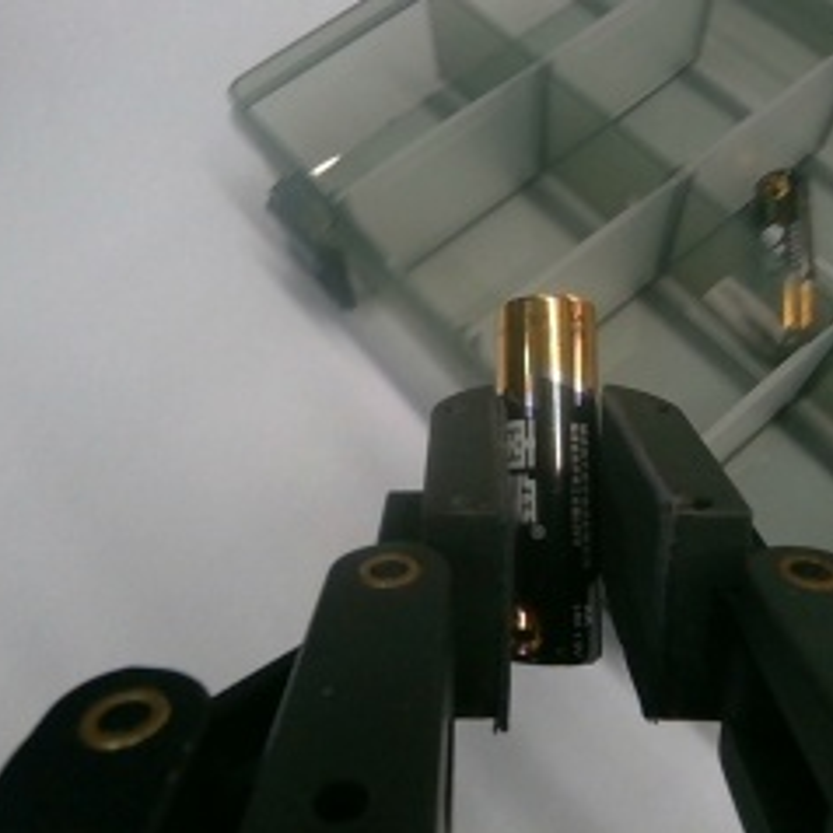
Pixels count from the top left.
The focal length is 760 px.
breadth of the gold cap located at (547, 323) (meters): 0.012
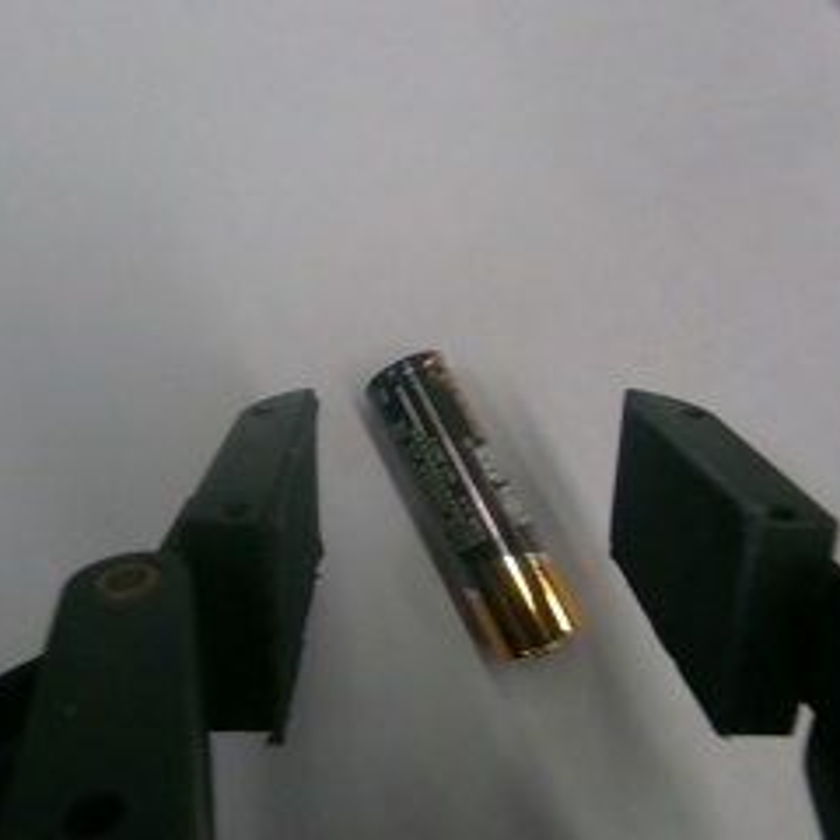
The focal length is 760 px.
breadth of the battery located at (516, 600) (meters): 0.014
